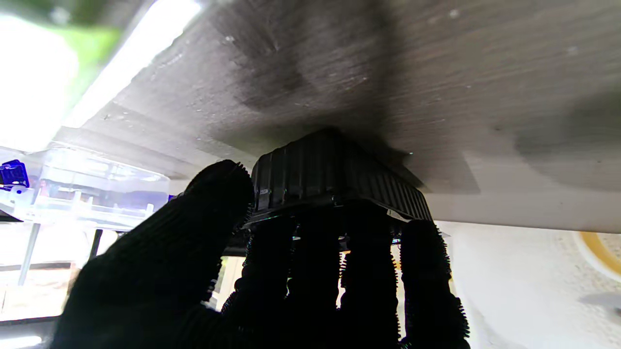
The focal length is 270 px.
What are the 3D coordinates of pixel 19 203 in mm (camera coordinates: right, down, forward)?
(-241, 15, 221)

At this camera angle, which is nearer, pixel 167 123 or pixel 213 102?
pixel 213 102

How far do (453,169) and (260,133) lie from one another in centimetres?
9.8

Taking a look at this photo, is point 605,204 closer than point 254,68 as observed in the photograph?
No

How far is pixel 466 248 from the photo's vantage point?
0.302 metres

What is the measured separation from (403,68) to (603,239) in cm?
30.5

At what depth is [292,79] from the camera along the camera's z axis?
0.076 m

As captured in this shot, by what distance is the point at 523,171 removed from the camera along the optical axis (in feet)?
0.395

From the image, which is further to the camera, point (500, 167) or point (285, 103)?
point (500, 167)

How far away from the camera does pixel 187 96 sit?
0.098 m

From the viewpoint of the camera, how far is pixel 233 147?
16.0cm

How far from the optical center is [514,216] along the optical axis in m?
0.233

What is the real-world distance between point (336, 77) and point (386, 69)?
0.043 ft

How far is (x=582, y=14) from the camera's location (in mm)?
41

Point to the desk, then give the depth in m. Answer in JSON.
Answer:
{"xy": [437, 72], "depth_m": 0.062}

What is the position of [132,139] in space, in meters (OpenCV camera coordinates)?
(-0.117, -0.031, 0.180)

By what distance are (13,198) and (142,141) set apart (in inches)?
5.85

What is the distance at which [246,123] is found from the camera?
117mm
